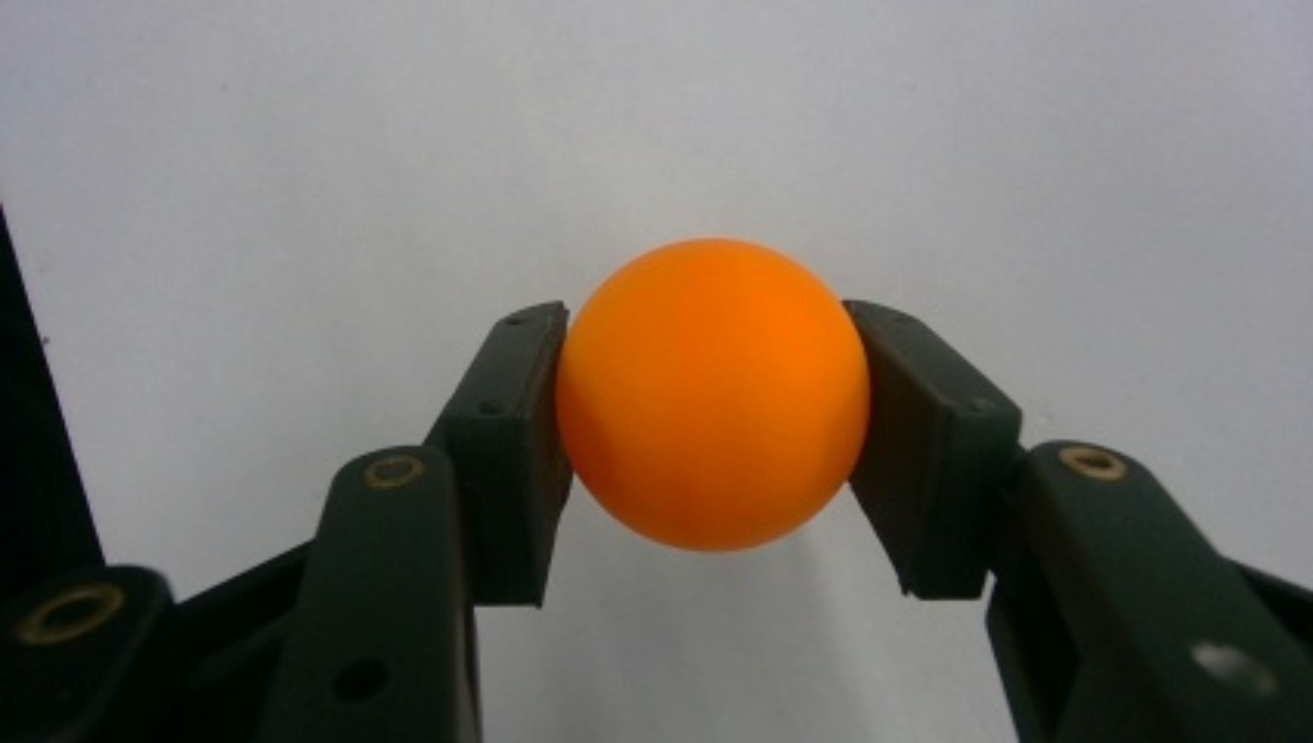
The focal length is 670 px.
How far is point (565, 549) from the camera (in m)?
0.16
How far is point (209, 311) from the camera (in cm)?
17.2
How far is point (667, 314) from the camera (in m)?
0.09
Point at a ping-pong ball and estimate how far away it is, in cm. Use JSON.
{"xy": [713, 382], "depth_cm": 8.4}
